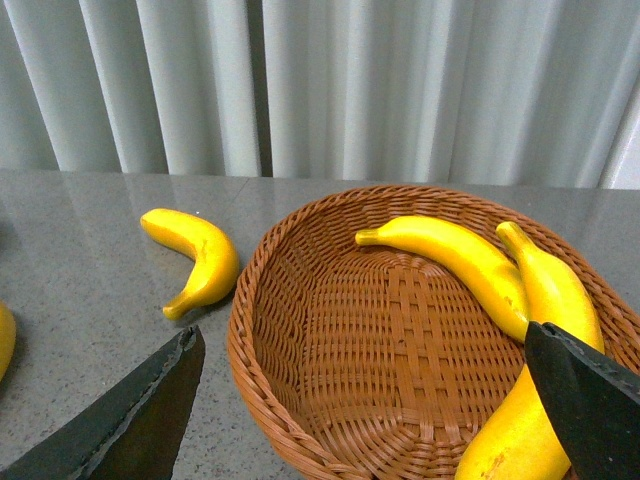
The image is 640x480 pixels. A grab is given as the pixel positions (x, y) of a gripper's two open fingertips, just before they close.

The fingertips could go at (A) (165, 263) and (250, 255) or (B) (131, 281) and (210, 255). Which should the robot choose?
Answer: A

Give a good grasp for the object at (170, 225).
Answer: [[164, 264], [239, 244]]

